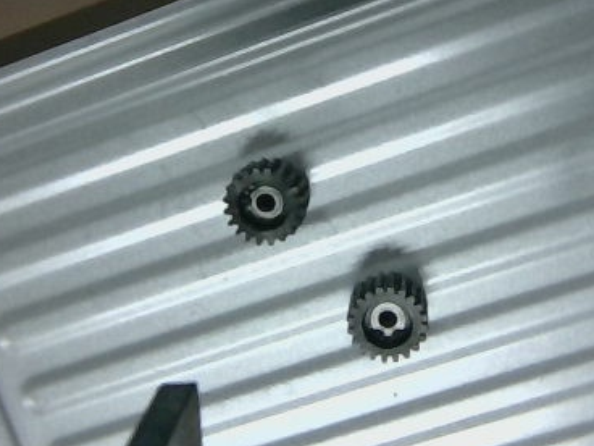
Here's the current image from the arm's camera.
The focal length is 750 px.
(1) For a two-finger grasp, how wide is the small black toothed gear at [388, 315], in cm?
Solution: Probably around 2.0cm.
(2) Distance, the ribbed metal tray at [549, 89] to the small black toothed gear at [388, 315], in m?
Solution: 0.072m
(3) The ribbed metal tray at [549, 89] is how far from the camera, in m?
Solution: It's roughly 0.194m from the lens.
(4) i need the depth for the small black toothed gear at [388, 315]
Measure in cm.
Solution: The depth is 19.7cm.
